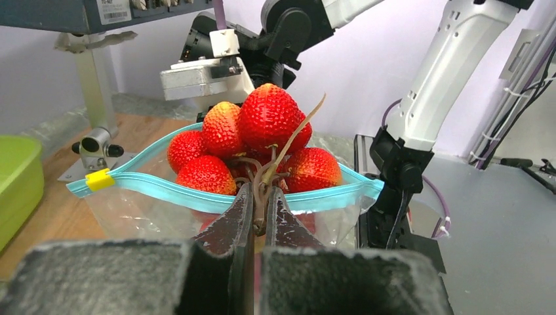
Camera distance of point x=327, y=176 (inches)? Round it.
7 in.
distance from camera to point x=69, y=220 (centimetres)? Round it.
40 cm.
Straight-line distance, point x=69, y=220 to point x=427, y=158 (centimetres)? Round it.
52 cm.
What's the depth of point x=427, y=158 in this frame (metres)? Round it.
0.41 m.
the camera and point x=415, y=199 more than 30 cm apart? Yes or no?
Yes.
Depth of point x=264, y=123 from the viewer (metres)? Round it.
0.15 m.
